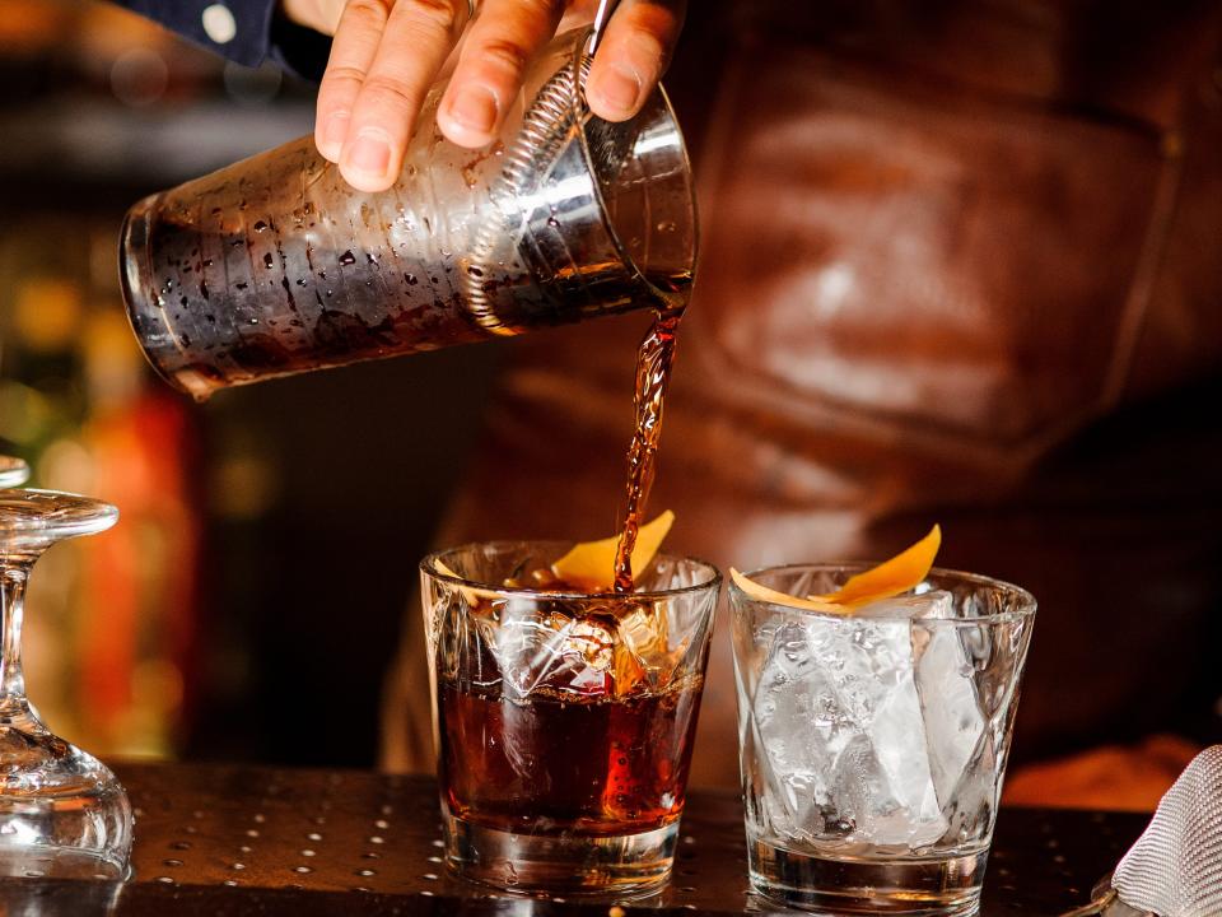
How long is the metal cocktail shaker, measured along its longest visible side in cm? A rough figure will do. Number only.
17
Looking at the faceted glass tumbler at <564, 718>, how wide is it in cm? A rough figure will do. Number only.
7
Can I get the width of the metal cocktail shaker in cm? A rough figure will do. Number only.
8
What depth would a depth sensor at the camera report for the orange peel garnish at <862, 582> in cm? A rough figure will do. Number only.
67
